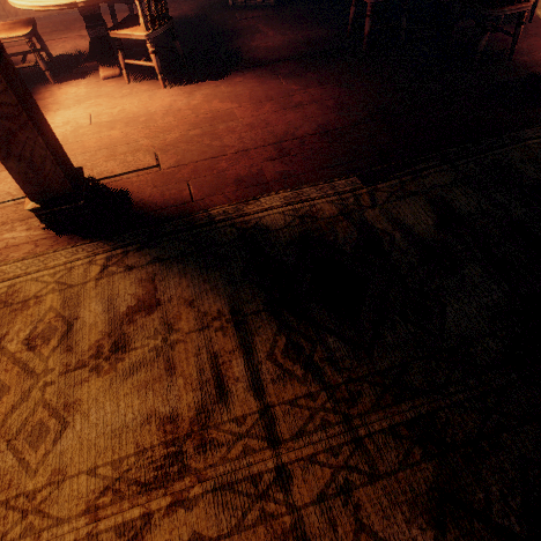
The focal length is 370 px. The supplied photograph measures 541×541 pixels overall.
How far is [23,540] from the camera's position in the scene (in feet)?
4.99

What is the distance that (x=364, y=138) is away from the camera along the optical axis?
315 centimetres

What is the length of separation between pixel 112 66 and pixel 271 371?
13.7 ft

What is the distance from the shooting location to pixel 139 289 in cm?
226

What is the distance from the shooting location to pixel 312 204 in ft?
8.63

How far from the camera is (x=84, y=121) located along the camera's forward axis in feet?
12.1

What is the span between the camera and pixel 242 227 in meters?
2.54

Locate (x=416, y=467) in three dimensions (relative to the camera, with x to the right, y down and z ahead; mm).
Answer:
(619, 831, 1537)

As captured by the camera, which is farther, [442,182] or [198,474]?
[442,182]

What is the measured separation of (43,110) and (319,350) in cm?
386

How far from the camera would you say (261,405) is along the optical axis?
1764mm

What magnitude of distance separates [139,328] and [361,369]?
122cm

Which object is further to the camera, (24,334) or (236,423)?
(24,334)

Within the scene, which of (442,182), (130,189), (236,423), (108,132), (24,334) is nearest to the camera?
(236,423)

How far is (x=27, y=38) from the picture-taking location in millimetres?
3859

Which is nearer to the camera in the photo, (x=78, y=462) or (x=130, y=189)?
(x=78, y=462)

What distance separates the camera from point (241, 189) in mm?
2849

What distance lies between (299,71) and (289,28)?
4.14 ft

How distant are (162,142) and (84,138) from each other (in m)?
0.77

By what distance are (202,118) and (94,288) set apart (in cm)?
204

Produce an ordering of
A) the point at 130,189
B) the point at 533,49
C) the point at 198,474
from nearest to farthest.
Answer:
the point at 198,474, the point at 130,189, the point at 533,49

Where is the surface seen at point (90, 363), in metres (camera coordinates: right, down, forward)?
(-0.95, 0.49, 1.99)

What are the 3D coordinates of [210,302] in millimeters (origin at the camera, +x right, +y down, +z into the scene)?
(-342, 184, 2162)
